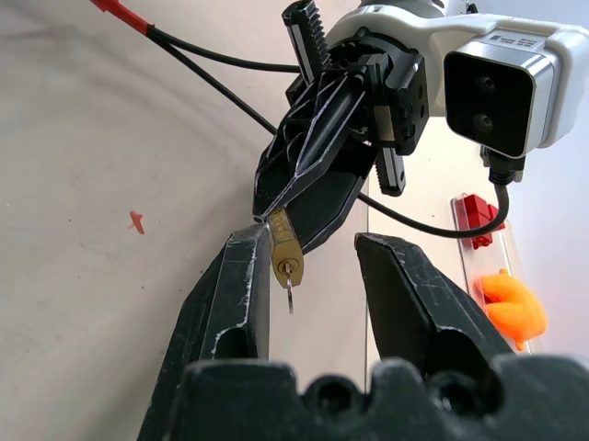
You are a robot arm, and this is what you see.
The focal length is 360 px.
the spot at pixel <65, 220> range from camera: 0.191 meters.
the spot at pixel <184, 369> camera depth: 0.062 meters.
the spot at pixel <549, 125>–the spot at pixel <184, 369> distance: 0.143 meters.
